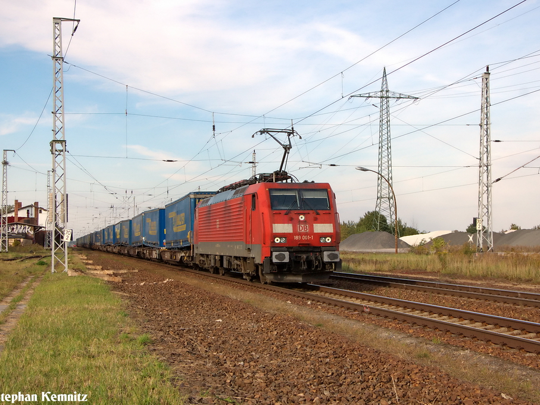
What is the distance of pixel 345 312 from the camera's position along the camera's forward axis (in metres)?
11.0

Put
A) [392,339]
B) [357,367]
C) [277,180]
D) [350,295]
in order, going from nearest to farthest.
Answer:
[357,367] < [392,339] < [350,295] < [277,180]

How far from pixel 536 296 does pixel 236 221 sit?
9528 mm

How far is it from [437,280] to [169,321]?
1238cm

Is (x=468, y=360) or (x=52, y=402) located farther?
(x=468, y=360)

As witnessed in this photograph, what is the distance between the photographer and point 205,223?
822 inches

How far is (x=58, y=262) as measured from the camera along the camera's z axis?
33.3 metres

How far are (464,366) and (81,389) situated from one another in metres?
4.94

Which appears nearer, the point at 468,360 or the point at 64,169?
the point at 468,360

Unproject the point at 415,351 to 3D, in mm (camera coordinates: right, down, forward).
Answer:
(2293, 2346, 7369)

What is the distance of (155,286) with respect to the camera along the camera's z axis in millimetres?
17785

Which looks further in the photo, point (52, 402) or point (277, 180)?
point (277, 180)

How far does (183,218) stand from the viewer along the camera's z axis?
82.6ft

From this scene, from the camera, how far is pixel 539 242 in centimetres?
4664

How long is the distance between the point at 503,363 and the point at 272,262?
27.5ft

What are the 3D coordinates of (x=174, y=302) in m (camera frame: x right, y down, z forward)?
(-2.66, 2.79, 13.15)

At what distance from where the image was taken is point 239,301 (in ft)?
43.2

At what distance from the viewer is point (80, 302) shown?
39.2 ft

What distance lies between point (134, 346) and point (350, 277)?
42.5 feet

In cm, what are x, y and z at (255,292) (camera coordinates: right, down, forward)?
(-48, 292, 1534)

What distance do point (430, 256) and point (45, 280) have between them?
63.3 feet

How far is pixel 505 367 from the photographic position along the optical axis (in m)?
6.50

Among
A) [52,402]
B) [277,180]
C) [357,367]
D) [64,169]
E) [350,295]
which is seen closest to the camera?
[52,402]
